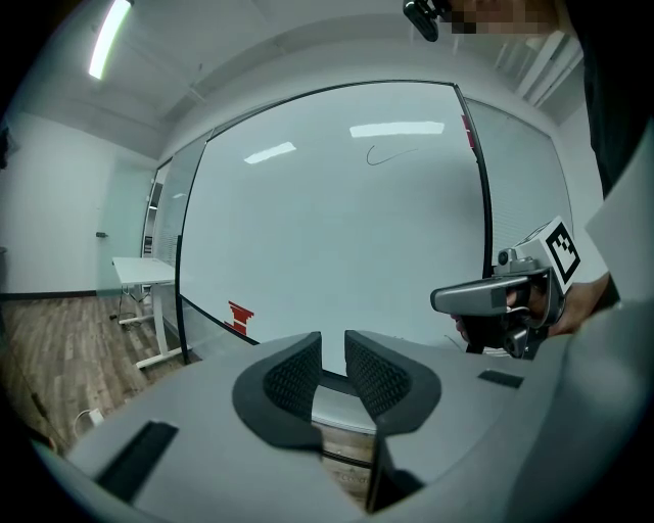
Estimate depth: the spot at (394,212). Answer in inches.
12.3 inches
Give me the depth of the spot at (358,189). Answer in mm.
340 millimetres
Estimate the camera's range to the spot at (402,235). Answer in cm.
30.6 centimetres
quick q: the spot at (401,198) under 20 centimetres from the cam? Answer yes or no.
no
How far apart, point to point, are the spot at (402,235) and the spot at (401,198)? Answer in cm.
8.3 centimetres
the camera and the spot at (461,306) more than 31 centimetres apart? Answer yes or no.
no
